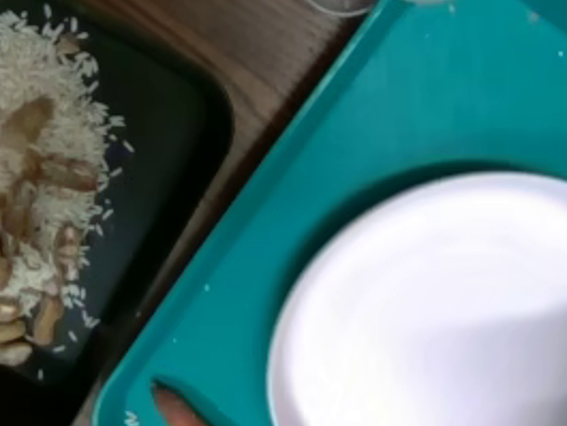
viewer distance to point (328, 129): 31.4 centimetres
distance camera to point (182, 7): 29.7 centimetres
range to point (433, 345): 34.2 centimetres
point (493, 298) depth estimate: 33.8 centimetres
point (191, 397) range from camera: 33.9 centimetres
